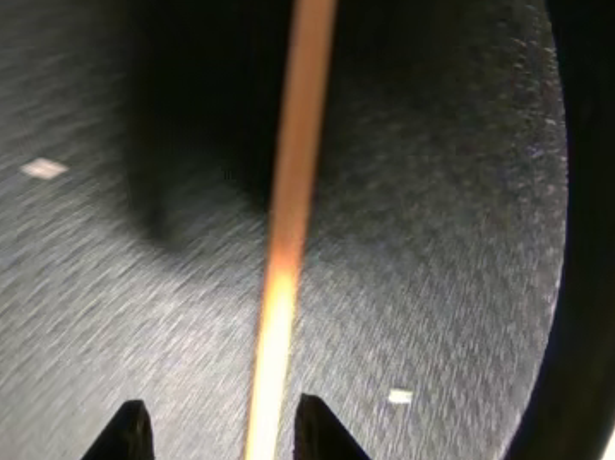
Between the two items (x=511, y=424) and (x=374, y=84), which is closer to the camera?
(x=374, y=84)

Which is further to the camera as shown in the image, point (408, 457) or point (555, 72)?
point (408, 457)

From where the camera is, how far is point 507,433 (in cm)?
14.9

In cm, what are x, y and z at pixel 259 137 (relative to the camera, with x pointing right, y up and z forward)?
(-1.1, 2.0, 12.0)

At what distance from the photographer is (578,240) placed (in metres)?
0.133

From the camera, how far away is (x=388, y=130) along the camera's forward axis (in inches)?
4.83

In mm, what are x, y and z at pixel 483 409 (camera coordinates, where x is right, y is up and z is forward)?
(44, -45, 145)

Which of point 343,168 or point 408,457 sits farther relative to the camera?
point 408,457

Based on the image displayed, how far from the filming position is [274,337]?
133mm

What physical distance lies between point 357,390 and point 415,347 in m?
0.018

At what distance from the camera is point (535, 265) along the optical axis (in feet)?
0.444

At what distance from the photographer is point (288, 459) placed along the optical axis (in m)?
0.143

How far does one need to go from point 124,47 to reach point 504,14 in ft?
0.254

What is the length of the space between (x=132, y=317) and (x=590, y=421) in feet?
0.360

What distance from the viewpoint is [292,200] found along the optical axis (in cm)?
12.4

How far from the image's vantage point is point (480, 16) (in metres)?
0.118

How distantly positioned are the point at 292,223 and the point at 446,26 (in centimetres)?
5.1

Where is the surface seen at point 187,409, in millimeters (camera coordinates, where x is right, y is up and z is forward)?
(-30, -45, 137)

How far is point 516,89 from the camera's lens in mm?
123

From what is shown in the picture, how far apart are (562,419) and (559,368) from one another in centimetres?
1.3

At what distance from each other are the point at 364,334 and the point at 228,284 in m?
0.035
